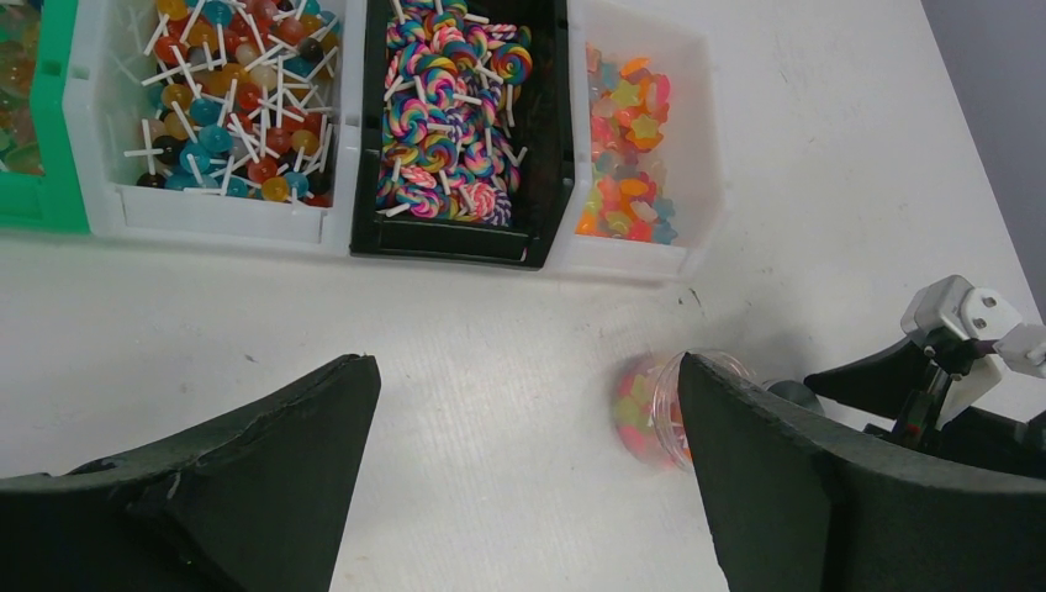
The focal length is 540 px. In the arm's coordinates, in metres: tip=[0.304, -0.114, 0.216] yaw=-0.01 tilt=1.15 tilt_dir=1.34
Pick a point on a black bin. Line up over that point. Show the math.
Black bin: pixel (405, 234)
Where the gripper would land: (384, 397)
Error right in the picture ≈ -0.002 m
Error up in the picture ≈ 0.091 m
Picture right, in the arm's axes = (cos(yaw), sin(yaw)) = (cos(-0.01), sin(-0.01)) = (1.000, -0.010)
Picture up, in the arm's axes = (-sin(yaw), cos(yaw)) = (0.010, 1.000)
Move = error right × picture right + error up × picture up = -0.002 × (1.000, -0.010) + 0.091 × (0.010, 1.000) = (-0.001, 0.091) m
Target = tip + move = (0.304, -0.114) + (-0.001, 0.091) = (0.303, -0.023) m
Length of the move = √((-0.001)² + 0.091²) = 0.091 m
Lined up before moving (within 0.02 m)? 0.091 ≥ 0.02, so no
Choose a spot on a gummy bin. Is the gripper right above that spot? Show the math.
Gummy bin: pixel (132, 212)
Where the gripper would land: (384, 397)
Error right in the picture ≈ -0.135 m
Error up in the picture ≈ 0.086 m
Picture right, in the arm's axes = (cos(yaw), sin(yaw)) = (cos(-0.01), sin(-0.01)) = (1.000, -0.010)
Picture up, in the arm's axes = (-sin(yaw), cos(yaw)) = (0.010, 1.000)
Move = error right × picture right + error up × picture up = -0.135 × (1.000, -0.010) + 0.086 × (0.010, 1.000) = (-0.134, 0.087) m
Target = tip + move = (0.304, -0.114) + (-0.134, 0.087) = (0.170, -0.027) m
Length of the move = √((-0.134)² + 0.087²) = 0.160 m
Lined up (within 0.02 m)? 0.160 ≥ 0.02, so no
